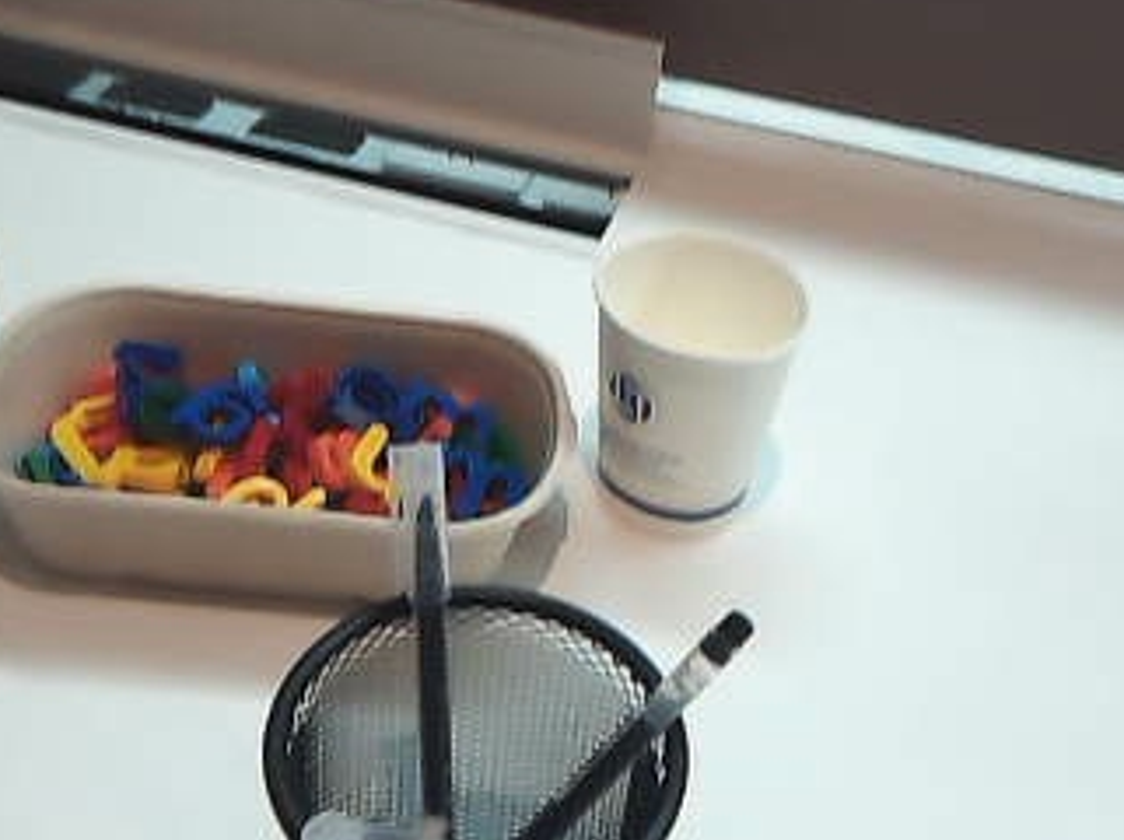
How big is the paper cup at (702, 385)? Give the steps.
True size ≈ 9.5 cm
Opposite edges: (702, 236), (702, 516)
Apparent size = 516 − 236 = 280 px
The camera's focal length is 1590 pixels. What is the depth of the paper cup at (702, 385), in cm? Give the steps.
Depth = focal length × true size / apparent size = 1590 × 9.5 / 280 = 53.9 cm
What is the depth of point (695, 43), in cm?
78.0
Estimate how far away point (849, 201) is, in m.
0.759
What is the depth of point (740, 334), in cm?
54.1
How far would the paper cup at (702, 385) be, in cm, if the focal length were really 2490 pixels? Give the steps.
Depth = focal length × true size / apparent size = 2490 × 9.5 / 280 = 84.5 cm
